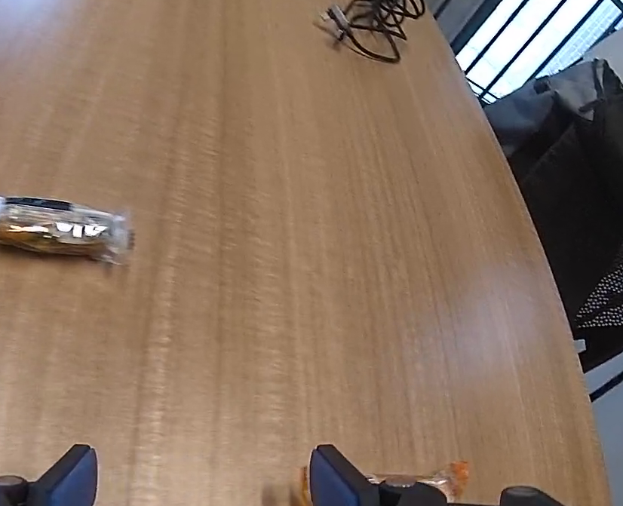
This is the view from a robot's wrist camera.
Of the point at [265, 277] and the point at [578, 21], which is a longer way from the camera? Answer: point at [578, 21]
Distance of the point at [152, 100] from camera < 16 cm? Answer: No.
Please give distance of the point at [259, 85] from the point at [578, 21]. Give it in cm. Just the number. Answer: 191.5
How far is the point at [201, 294] from where the picture was taken (cm)? Just the number. Answer: 26.3
Camera distance of the point at [528, 442] (cm)? Just the number. Answer: 33.4
Are the camera and the point at [87, 179] separated by more than 57 cm? Answer: No.
Would you say the point at [259, 85] sits under 21 cm away from the camera? Answer: No.
how far the point at [528, 442] from the point at [201, 294]
Give it in cm. Just the number. Answer: 23.2
